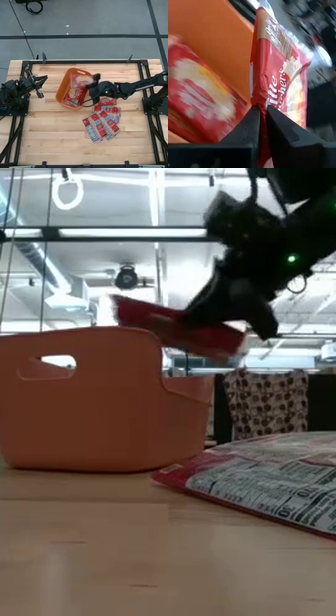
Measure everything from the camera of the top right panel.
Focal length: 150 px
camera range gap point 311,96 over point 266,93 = 213.8 centimetres
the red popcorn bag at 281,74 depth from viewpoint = 12.5 centimetres
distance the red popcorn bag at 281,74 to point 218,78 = 16.9 centimetres
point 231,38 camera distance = 25.7 centimetres
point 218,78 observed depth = 27.0 centimetres
